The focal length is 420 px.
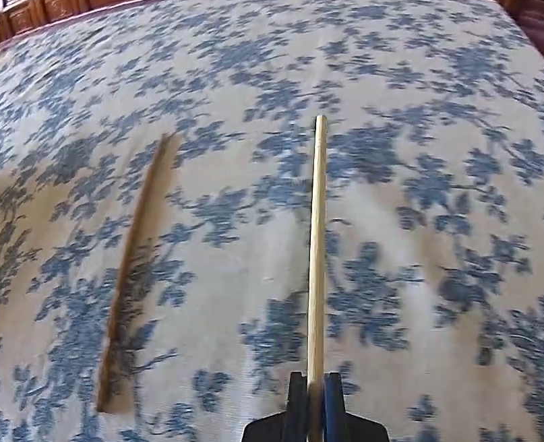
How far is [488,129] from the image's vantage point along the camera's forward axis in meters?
0.272

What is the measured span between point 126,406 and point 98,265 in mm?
91

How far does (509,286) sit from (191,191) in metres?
0.191

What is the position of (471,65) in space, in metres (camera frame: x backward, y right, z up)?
(-0.349, 0.186, 0.158)

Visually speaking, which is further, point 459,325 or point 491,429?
point 459,325

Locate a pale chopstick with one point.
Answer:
(317, 235)

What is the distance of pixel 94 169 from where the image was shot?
297 mm

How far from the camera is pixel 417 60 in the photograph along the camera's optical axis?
1.173ft

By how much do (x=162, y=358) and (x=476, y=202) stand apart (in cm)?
18.9

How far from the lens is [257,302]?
0.636 feet

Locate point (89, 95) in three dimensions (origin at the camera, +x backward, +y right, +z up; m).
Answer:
(-0.398, -0.194, 0.138)

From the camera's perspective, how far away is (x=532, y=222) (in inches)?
8.10

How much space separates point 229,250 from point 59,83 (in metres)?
0.396

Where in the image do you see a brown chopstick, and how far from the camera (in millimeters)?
[125, 261], 225 millimeters

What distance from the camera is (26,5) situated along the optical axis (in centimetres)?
132.0

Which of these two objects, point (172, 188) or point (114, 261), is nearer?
point (114, 261)

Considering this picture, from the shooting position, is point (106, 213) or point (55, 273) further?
point (106, 213)

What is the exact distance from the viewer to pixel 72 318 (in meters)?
0.203

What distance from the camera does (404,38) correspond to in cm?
40.1
